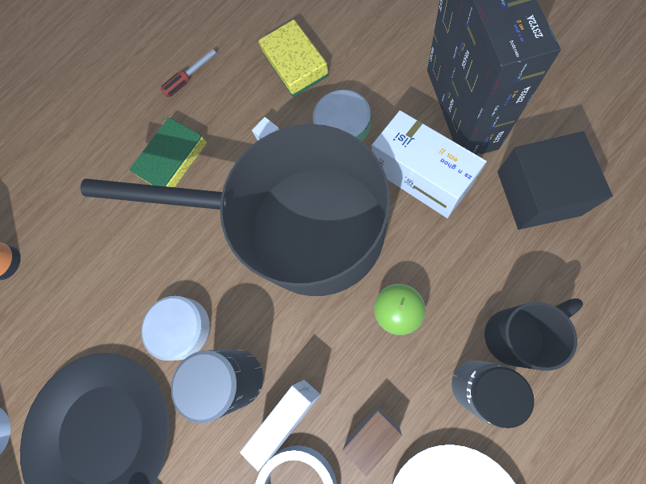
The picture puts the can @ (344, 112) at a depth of 558 millimetres.
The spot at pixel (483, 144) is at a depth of 521 millimetres.
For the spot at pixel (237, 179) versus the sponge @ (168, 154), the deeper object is the sponge @ (168, 154).
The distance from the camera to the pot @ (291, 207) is 564 millimetres.
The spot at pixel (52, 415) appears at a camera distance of 526 millimetres.
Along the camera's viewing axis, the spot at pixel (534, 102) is 560 millimetres out.
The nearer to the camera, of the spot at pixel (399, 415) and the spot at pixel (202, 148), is the spot at pixel (399, 415).
